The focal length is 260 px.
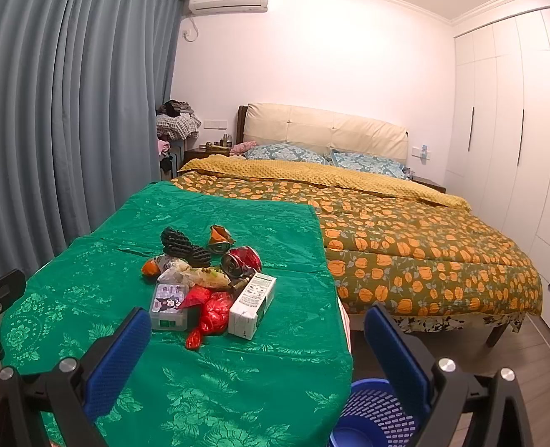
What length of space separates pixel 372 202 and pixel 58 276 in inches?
48.65

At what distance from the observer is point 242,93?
2426 millimetres

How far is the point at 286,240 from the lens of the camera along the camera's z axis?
711 mm

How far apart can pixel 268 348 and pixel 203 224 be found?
0.471 m

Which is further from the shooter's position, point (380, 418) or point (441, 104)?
point (441, 104)

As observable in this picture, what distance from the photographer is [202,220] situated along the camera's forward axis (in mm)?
762

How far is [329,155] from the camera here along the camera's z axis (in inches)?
91.68

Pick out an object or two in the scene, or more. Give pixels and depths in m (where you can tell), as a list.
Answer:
- red wrapper (213, 315): 0.360 m
- green tablecloth (215, 390): 0.264 m
- crushed red can (242, 260): 0.489 m
- white carton (252, 306): 0.367 m
- clear plastic box (169, 303)
- orange pumpkin quilt (423, 265): 0.703 m

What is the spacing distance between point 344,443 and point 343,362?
475 mm

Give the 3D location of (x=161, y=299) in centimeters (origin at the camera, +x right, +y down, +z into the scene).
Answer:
(-17.9, 11.9, 36.6)

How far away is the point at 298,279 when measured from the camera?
0.533m

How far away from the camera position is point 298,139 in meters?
2.344

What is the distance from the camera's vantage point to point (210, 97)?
2.475m

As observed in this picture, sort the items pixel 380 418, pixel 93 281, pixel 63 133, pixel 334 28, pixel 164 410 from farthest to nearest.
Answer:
pixel 334 28, pixel 63 133, pixel 380 418, pixel 93 281, pixel 164 410

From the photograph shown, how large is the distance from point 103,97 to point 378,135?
2396 millimetres

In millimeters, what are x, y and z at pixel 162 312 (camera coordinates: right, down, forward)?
(-165, 131, 338)

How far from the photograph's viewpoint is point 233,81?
2.385 metres

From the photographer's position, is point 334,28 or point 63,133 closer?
point 63,133
